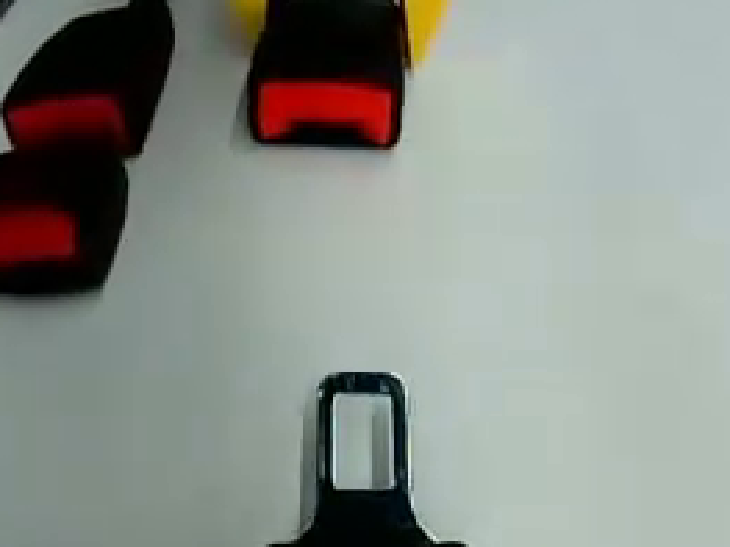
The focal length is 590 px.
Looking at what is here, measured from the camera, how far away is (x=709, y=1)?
0.340 m

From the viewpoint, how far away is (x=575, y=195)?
0.665ft

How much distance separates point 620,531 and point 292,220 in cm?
13.3

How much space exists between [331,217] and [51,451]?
0.108 meters

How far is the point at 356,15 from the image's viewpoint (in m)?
0.201

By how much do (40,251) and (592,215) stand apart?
177mm

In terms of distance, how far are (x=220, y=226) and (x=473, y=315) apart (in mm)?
82

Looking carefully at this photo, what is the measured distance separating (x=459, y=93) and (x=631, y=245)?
0.293 feet

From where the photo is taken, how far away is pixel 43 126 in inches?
6.80

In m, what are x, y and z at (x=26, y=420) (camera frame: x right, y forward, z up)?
(-0.095, 0.141, -0.036)

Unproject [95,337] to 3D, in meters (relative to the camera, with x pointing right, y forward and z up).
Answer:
(-0.077, 0.157, -0.016)

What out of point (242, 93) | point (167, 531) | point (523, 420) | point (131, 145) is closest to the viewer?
point (167, 531)

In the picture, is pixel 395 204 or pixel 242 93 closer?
pixel 395 204

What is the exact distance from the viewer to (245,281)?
170 mm

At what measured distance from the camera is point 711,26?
1.039ft

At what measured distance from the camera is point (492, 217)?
192 millimetres

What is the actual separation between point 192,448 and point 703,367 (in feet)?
0.519

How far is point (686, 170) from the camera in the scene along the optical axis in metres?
0.222

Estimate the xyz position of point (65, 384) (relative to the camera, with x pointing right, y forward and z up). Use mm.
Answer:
(-84, 148, -28)

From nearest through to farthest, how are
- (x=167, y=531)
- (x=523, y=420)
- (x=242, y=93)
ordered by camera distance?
(x=167, y=531)
(x=523, y=420)
(x=242, y=93)

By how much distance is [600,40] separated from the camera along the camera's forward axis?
27.2 cm

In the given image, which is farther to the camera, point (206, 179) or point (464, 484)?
point (206, 179)

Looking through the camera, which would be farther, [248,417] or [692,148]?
[692,148]
